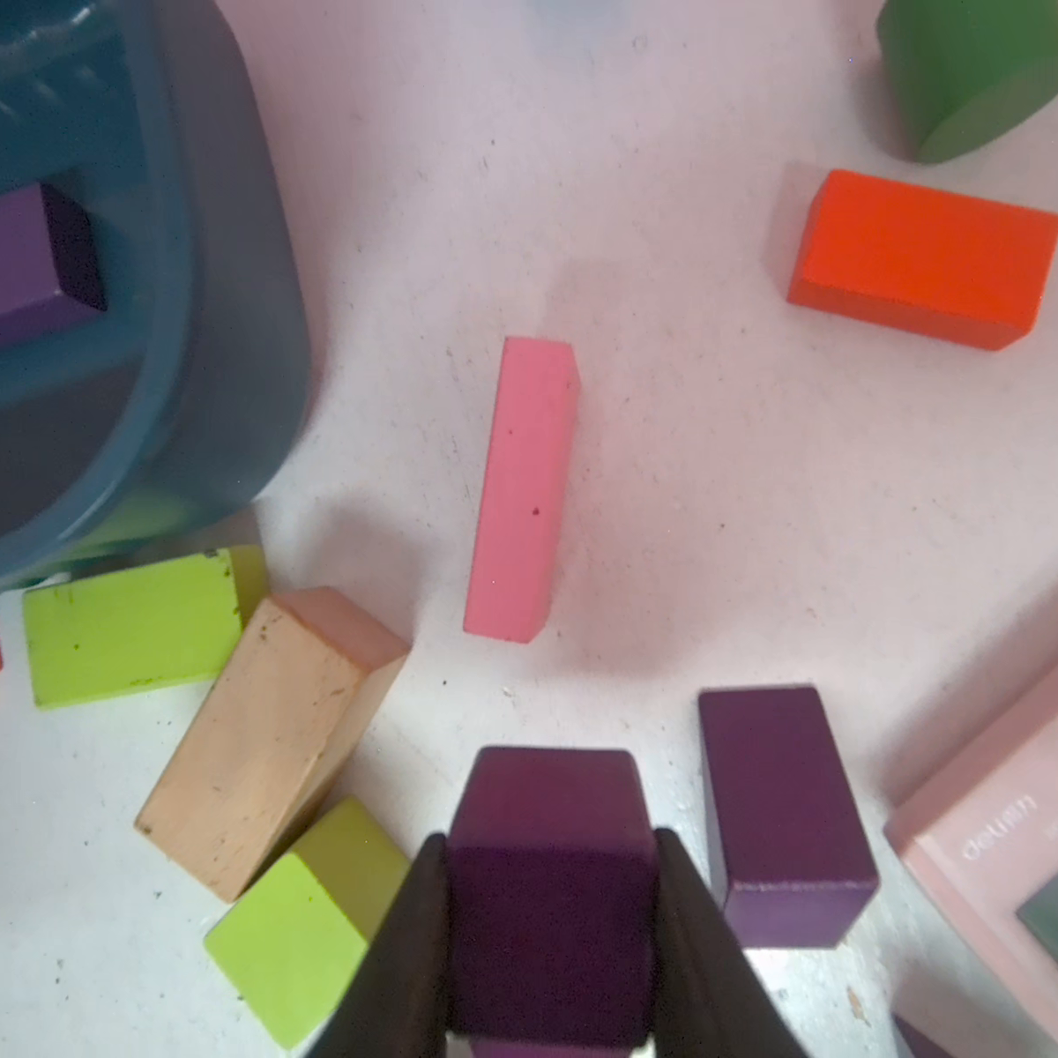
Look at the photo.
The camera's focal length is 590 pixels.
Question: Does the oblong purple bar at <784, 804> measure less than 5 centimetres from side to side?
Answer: Yes

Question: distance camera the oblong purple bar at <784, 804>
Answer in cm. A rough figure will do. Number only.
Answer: 13

